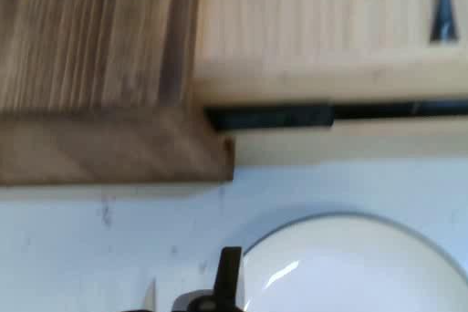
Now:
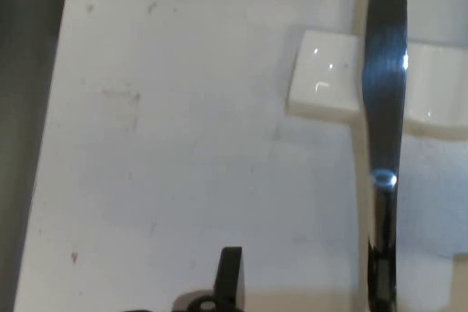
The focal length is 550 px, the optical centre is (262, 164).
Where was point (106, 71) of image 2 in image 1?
out of view
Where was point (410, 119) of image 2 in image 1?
out of view
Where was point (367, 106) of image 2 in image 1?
out of view
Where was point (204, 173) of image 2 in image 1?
out of view
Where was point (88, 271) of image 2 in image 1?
out of view
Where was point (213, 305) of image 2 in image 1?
on the gripper
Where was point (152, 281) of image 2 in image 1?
out of view
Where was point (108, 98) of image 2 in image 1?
out of view
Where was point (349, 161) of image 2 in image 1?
out of view
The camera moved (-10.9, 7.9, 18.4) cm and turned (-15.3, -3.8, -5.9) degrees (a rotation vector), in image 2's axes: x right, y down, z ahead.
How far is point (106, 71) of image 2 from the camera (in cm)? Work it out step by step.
In image 1: out of view, so can't triangulate
Estimated depth ≈ 26.4 cm
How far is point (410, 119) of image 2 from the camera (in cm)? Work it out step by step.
In image 1: out of view, so can't triangulate
Estimated depth ≈ 21.6 cm
